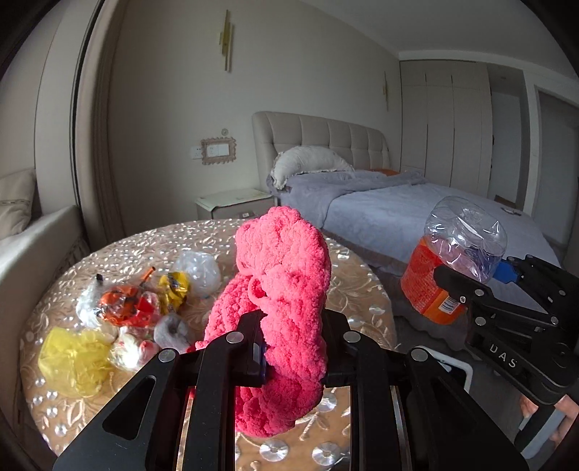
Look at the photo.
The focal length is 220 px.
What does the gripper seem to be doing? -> It seems to be picking up or moving a clear container with a red-orange label.
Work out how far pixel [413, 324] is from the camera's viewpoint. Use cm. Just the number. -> 91.5
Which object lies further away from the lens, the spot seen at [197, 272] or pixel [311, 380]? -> spot seen at [197, 272]
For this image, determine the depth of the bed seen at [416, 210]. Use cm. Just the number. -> 102.2
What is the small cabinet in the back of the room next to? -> It is next to the bed.
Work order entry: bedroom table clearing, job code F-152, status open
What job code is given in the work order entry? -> The job code is F-152.
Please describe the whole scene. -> A bedroom has a bed with a tufted headboard, pale walls and tall wardrobe-like panels. In front is a rounded table with a patterned cover, holding a fluffy pink item and a cluster of bags and wrapped things. On the right, a black mechanical gripper is at a clear container with a red-orange label.
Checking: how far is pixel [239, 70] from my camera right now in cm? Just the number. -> 132.4
